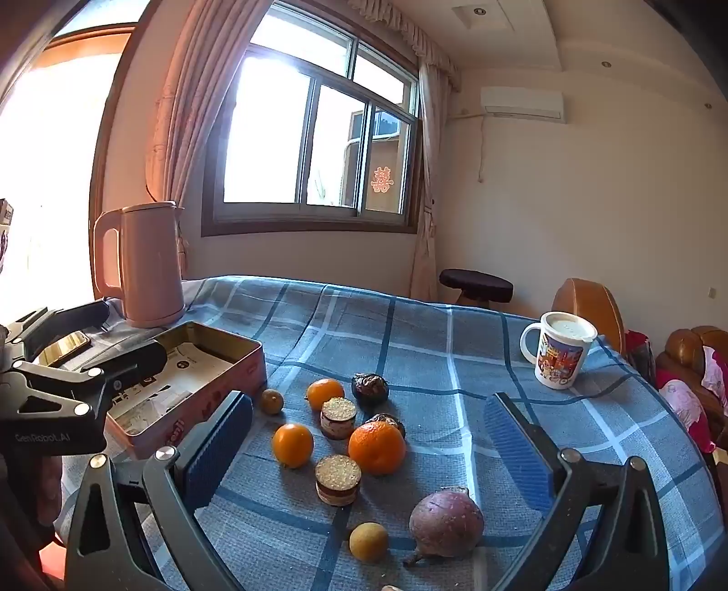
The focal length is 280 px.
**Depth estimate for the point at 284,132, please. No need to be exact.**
1.3 m

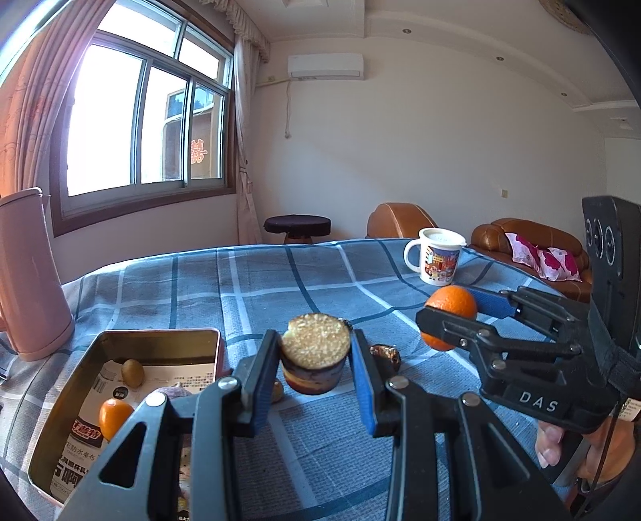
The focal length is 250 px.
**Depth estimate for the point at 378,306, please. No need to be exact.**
0.4 m

